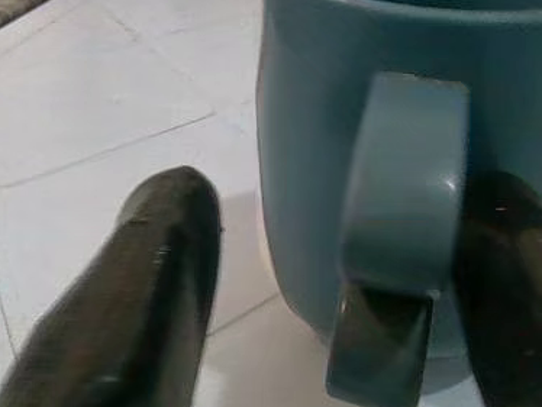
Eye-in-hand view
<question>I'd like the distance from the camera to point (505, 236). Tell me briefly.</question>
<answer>Somewhere near 76 mm.</answer>
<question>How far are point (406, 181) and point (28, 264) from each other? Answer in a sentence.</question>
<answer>I get 155 mm.</answer>
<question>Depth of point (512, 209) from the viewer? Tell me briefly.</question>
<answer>80 mm.</answer>
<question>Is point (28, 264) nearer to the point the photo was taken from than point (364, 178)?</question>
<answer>no</answer>
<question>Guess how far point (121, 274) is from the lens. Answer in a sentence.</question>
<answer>Point (121, 274) sits about 68 mm away.</answer>
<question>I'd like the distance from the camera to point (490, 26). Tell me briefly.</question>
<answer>87 mm, roughly.</answer>
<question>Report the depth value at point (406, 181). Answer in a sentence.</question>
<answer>I'd say 74 mm.</answer>
